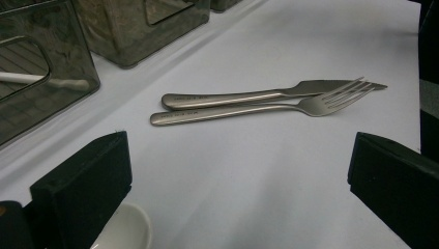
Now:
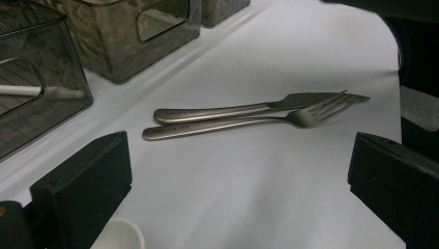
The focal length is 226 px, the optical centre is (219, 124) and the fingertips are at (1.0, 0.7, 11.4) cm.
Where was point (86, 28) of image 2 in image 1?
[93, 9]
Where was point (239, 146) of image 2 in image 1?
[249, 133]
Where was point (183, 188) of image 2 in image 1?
[191, 175]
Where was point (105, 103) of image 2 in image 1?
[112, 87]
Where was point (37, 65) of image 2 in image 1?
[43, 46]
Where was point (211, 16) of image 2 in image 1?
[221, 0]
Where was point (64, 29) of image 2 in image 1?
[71, 10]
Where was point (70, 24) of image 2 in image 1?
[77, 4]
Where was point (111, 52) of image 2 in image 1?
[118, 36]
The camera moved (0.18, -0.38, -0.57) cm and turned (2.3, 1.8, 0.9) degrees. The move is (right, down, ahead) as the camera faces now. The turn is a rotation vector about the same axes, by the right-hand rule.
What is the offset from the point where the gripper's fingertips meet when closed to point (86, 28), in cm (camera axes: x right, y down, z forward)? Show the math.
Match in image 1: (93, 9)
Lens distortion: small
With the camera's turn undone = (93, 9) rotated by (-2.3, -1.8, -0.9) degrees = (84, 20)
Disparity in y = 20 − 28 = -8 px, too small to triangulate
Depth ≈ 19.5 cm
Right of the camera ≈ -11.6 cm
Down from the camera ≈ -8.4 cm
From the fingertips = (right, down, depth) − fingertips = (-11.6, -8.4, 19.5) − (1.0, 0.7, 11.4) = (-12.6, -9.1, 8.1) cm
Between the fingers? no
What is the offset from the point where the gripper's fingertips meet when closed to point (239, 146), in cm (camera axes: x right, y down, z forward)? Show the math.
Match in image 1: (249, 133)
Lens distortion: small
With the camera's turn undone = (249, 133) rotated by (-2.3, -1.8, -0.9) degrees = (242, 142)
Disparity in y = 142 − 146 = -4 px, too small to triangulate
Depth ≈ 19.0 cm
Right of the camera = (x − centre x) × depth ÷ focal length = (239 − 219) × 19.0 ÷ 226 = 1.7 cm
Down from the camera = (y − centre y) × depth ÷ focal length = (146 − 124) × 19.0 ÷ 226 = 1.8 cm
From the fingertips = (right, down, depth) − fingertips = (1.7, 1.8, 19.0) − (1.0, 0.7, 11.4) = (0.7, 1.1, 7.6) cm
Between the fingers? no
